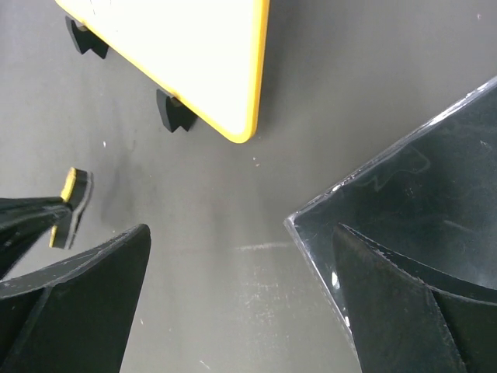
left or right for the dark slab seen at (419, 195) That's right.
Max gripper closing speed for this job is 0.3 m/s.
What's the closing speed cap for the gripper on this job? The gripper closing speed is capped at 0.3 m/s.
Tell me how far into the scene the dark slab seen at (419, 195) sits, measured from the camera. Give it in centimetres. Its depth is about 15.7 cm.
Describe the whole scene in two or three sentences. The view looks at a scuffed grey surface, with black gripper fingers coming in from the bottom edge. A white panel with a yellow edge and black fittings enters at the top, and a dark flat slab with worn, light edges lies on the right. At the left edge there is a black part next to a small black and yellow piece.
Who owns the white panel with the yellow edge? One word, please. Unknown
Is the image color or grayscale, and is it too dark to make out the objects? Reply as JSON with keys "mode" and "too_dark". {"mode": "color", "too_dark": false}
